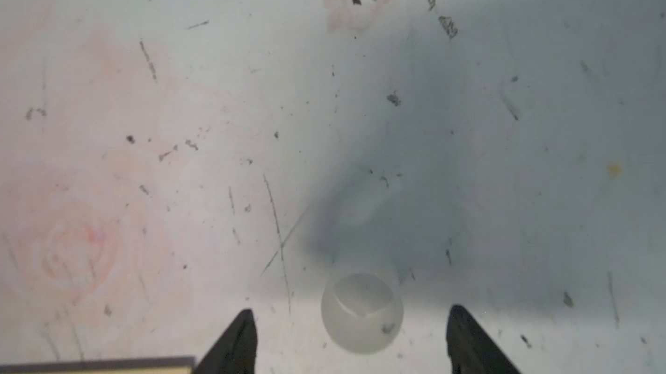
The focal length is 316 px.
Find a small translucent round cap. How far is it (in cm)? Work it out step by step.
Pixel: (361, 319)
Edges: (321, 307), (401, 299)
Size in pixels = √((401 - 321)² + (307 - 299)²) = 80 px
Real size ≈ 3.0 cm
Depth = focal length × real size / size in pixels = 316 × 3.0 / 80 = 11.8 cm
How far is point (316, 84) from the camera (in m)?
0.123
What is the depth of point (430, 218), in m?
0.118
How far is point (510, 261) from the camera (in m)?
0.115
